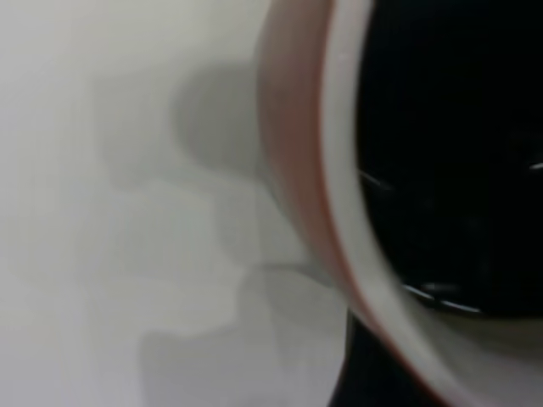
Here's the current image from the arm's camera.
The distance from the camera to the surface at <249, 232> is 5.8 inches.
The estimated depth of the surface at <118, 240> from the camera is 6.0 inches.
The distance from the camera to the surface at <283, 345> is 6.1 inches.
